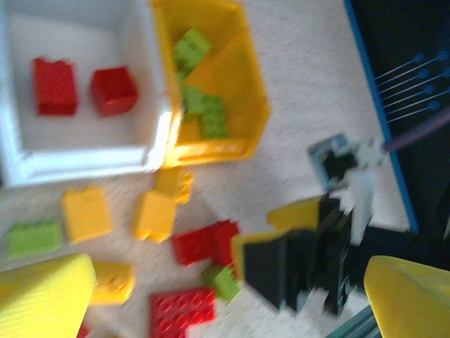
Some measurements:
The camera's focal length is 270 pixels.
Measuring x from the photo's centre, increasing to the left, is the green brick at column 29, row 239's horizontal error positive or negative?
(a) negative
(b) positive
(b) positive
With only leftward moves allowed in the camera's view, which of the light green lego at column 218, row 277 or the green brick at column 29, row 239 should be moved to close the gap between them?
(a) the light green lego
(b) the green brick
(a) the light green lego
